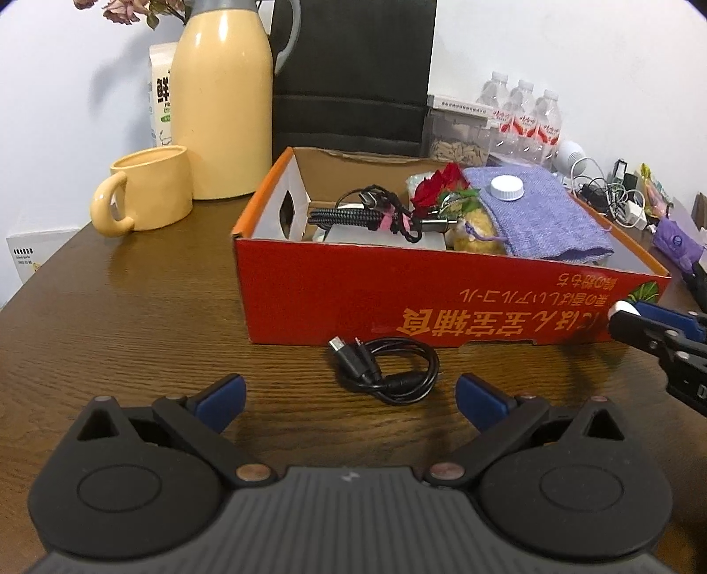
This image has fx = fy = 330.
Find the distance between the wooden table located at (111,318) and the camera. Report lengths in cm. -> Roughly 19.8 centimeters.
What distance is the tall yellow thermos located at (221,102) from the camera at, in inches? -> Maybe 12.4 inches.
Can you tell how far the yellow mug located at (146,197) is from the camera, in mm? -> 290 millimeters from the camera.
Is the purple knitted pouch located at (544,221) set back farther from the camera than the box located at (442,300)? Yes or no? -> yes
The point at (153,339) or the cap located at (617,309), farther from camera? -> I think the point at (153,339).
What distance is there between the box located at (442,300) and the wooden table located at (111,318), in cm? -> It's about 23.0 centimeters.
